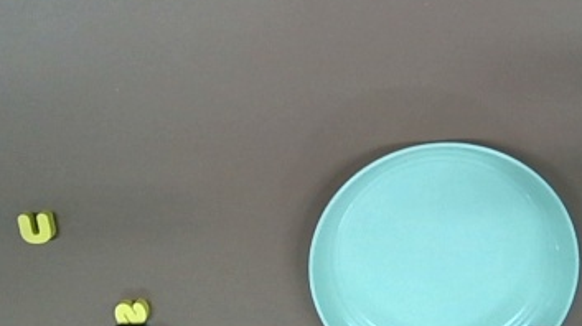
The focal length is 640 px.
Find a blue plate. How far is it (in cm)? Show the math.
Position in the image: (442, 254)
Edge pixels: (310, 265), (577, 265)
Size in the image = 577 − 310 = 267 px
Real size ≈ 19.7 cm
Depth = focal length × real size ÷ size in the image = 640 × 19.7 ÷ 267 = 47.2 cm
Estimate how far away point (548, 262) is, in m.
0.479
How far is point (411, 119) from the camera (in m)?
0.468
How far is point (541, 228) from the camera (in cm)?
47.5
